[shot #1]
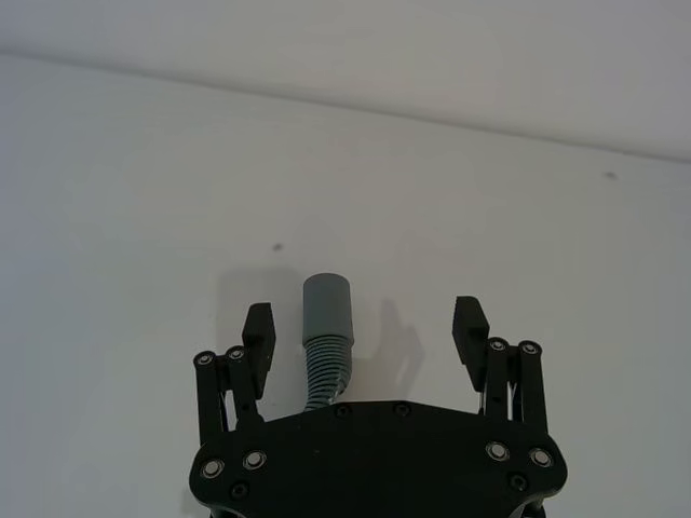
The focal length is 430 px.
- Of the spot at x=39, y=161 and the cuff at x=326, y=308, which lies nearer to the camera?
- The cuff at x=326, y=308.
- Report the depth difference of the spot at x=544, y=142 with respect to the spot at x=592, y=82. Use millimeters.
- 48 millimetres.
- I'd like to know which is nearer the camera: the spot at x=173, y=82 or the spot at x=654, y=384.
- The spot at x=654, y=384.
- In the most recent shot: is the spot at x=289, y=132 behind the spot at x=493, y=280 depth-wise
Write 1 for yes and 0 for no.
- 1
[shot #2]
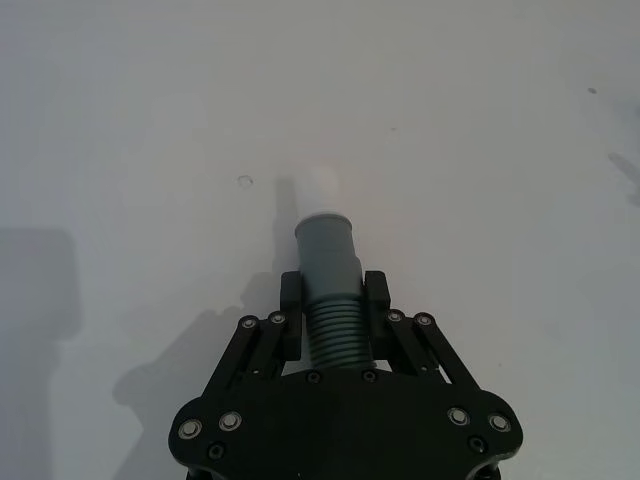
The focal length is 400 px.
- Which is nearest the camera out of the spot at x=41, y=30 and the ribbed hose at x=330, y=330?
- The ribbed hose at x=330, y=330.
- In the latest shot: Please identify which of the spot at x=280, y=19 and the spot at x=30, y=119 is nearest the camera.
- The spot at x=30, y=119.
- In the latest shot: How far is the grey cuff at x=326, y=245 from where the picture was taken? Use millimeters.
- 164 millimetres.
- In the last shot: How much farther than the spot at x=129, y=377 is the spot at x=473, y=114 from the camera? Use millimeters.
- 96 millimetres.
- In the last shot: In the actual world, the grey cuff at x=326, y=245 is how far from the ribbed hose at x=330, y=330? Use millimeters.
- 35 millimetres.
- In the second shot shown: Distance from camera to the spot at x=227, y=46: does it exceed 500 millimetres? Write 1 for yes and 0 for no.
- 0
